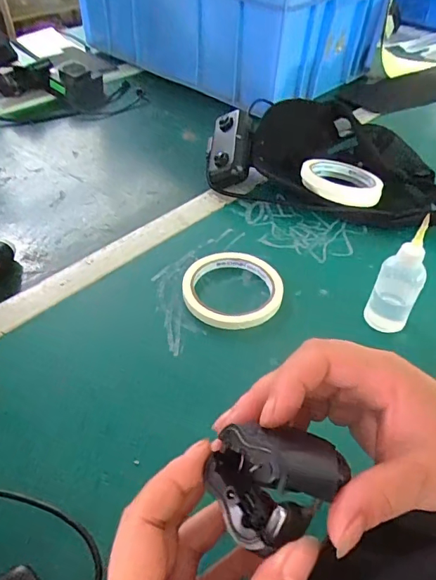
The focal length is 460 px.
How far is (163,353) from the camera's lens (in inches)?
15.70

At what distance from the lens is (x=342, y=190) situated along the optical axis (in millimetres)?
533

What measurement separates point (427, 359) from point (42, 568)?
1.118 feet

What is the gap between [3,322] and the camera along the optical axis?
0.414 m

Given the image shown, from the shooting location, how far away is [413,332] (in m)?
0.423

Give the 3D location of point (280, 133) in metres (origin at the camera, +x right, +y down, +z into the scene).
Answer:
(0.081, -0.201, 0.592)

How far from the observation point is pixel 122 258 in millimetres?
485

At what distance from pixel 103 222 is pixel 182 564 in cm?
40.5

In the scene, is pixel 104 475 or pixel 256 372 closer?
pixel 104 475

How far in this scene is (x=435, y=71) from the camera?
0.884m

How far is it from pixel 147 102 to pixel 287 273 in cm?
47.5

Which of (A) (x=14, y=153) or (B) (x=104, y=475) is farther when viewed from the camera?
(A) (x=14, y=153)

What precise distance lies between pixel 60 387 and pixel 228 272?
0.645 feet

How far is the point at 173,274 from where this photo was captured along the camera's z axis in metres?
0.469

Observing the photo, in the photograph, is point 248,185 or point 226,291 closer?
point 226,291

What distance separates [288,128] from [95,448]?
0.452m

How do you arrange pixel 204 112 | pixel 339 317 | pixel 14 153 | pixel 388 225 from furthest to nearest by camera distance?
pixel 204 112 → pixel 14 153 → pixel 388 225 → pixel 339 317

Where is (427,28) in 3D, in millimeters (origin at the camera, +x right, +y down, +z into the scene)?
(496, -620, 1090)

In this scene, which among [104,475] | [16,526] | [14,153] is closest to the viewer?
[16,526]

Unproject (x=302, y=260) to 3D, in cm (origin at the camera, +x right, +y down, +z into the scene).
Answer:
(9.0, -3.2, 49.5)

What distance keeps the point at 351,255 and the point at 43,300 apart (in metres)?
0.322

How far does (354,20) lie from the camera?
0.770m

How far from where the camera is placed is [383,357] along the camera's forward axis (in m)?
0.223
